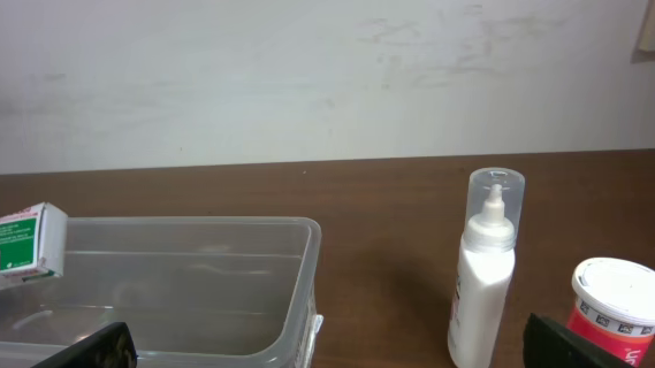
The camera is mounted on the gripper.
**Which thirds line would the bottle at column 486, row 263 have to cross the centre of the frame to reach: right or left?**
Left

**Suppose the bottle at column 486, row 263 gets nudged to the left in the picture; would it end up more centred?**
Yes

